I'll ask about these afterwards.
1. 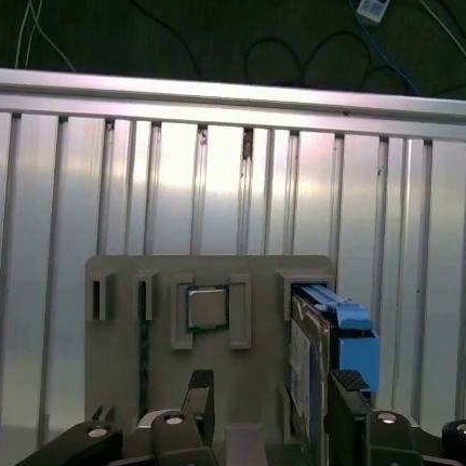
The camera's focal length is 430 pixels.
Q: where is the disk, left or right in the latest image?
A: right
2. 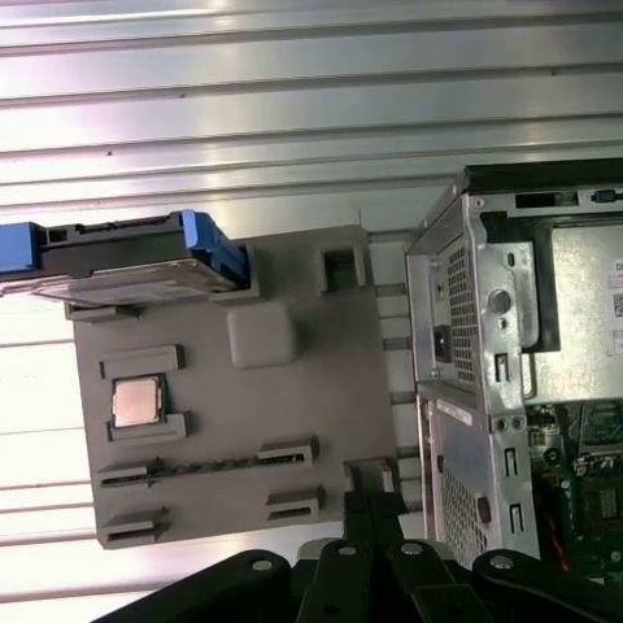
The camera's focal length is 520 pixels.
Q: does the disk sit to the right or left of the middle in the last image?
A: left
